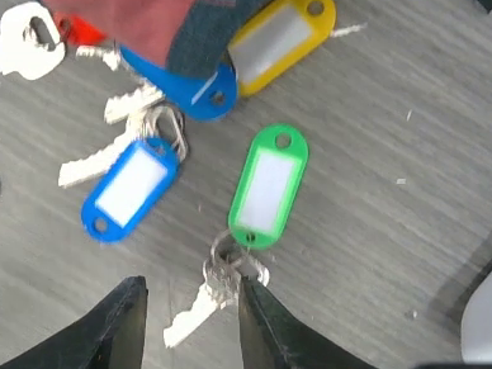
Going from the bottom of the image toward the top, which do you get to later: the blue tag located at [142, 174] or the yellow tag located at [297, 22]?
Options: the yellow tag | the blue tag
the yellow tag
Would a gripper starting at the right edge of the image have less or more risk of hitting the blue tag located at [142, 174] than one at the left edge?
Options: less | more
less
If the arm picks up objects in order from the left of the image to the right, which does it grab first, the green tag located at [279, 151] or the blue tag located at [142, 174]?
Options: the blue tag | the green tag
the blue tag
